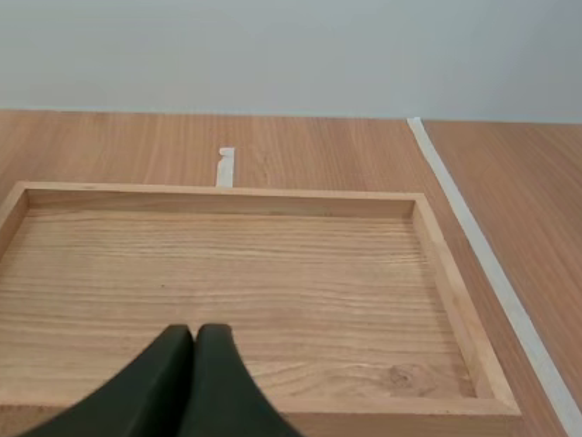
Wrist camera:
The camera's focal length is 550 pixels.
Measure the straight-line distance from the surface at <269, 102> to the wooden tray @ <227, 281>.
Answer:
The estimated distance from the wooden tray @ <227, 281> to the surface at <269, 102> is 218 mm.
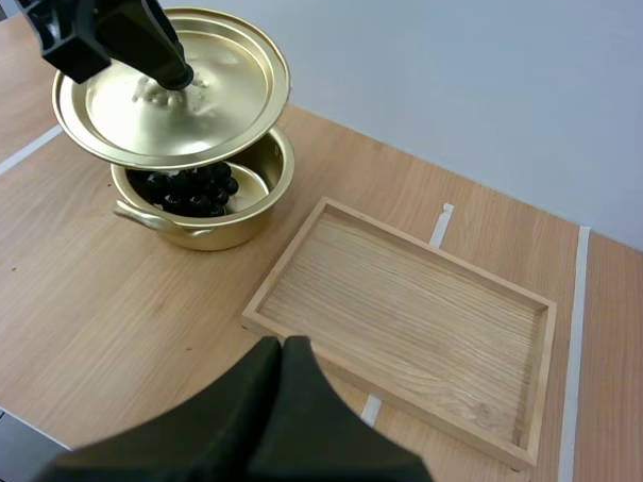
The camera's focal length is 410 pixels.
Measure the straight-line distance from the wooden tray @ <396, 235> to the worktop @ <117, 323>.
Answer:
The estimated distance from the worktop @ <117, 323> to the wooden tray @ <396, 235> is 272 mm.
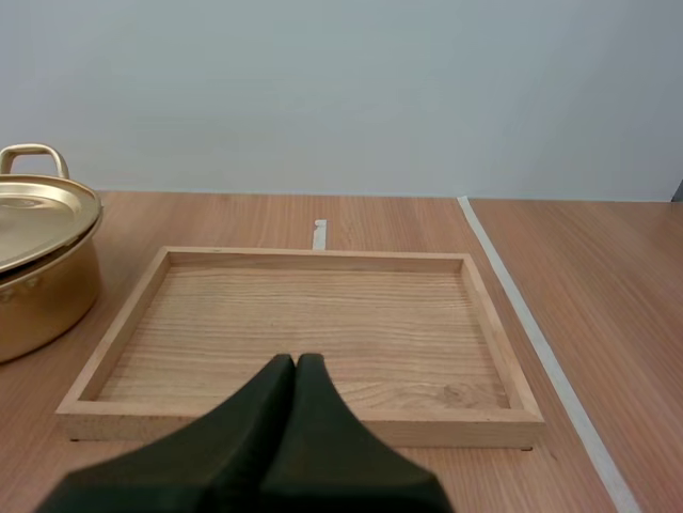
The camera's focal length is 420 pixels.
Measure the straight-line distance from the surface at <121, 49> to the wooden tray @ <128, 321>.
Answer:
The estimated distance from the wooden tray @ <128, 321> to the surface at <121, 49> is 275 mm.
